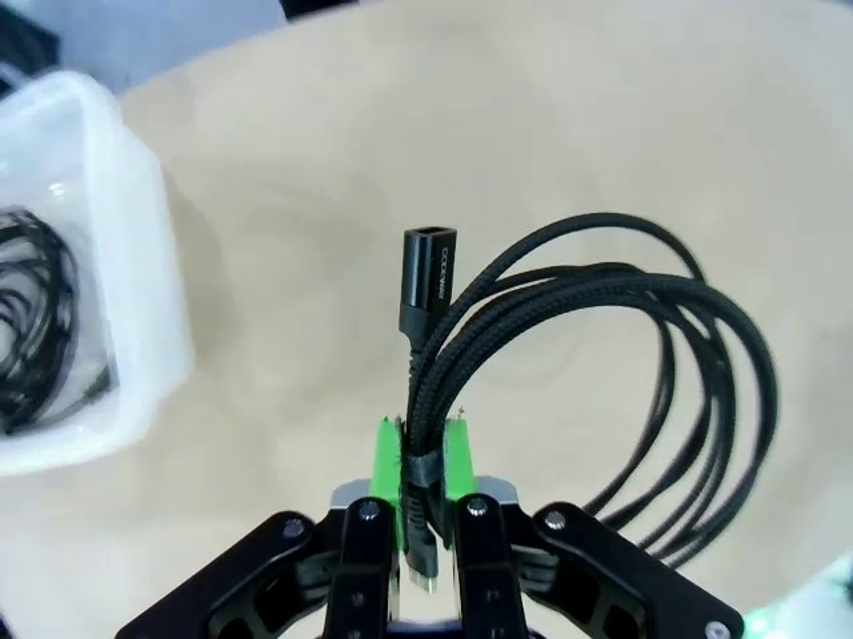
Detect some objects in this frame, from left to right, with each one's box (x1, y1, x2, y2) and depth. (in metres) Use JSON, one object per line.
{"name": "white plastic bin", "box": [0, 72, 193, 475], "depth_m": 0.259}
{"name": "black cable", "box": [0, 209, 111, 435], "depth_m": 0.283}

